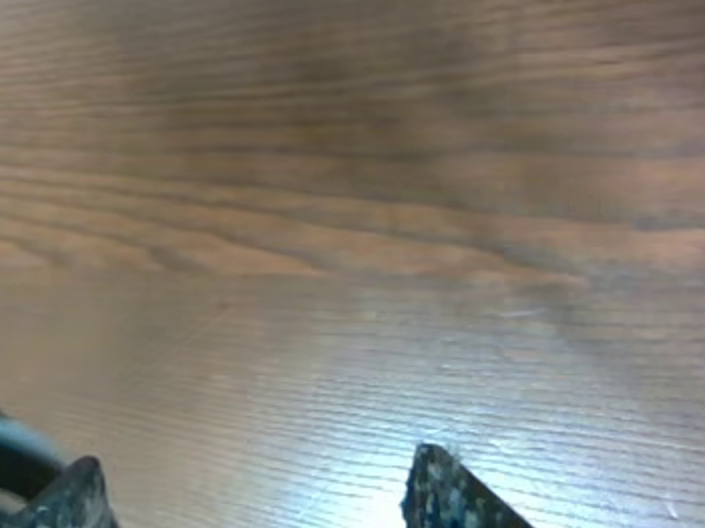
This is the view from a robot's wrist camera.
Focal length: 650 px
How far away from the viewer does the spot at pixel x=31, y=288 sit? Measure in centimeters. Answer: 37.3 cm.
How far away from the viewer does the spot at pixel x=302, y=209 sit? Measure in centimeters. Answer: 30.6 cm.
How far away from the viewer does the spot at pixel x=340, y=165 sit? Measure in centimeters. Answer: 30.0 cm.
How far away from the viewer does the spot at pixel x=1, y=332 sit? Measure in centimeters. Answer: 38.2 cm.
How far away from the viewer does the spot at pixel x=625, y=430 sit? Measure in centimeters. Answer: 25.5 cm.
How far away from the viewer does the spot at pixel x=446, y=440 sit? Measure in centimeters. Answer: 27.9 cm.
